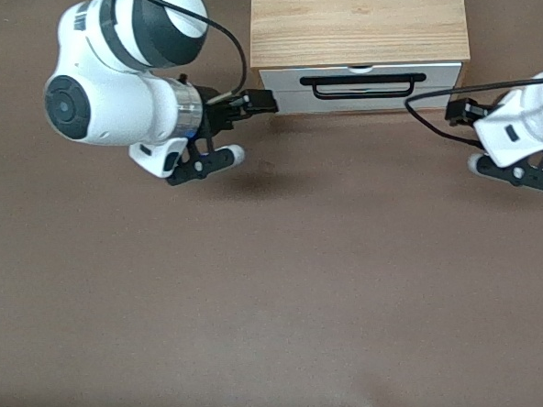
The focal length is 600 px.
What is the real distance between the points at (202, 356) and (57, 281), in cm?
29.1
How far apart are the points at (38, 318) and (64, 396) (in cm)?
14.0
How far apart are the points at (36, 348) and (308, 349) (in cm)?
45.9
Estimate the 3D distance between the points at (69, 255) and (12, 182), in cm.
18.4
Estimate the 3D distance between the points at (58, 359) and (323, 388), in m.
0.447
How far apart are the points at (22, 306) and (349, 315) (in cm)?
56.4
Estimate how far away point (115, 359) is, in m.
1.001
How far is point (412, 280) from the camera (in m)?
1.045
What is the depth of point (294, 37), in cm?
95.6
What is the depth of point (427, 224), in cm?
107.7
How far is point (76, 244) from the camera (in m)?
1.064
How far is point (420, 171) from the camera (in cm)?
110.8
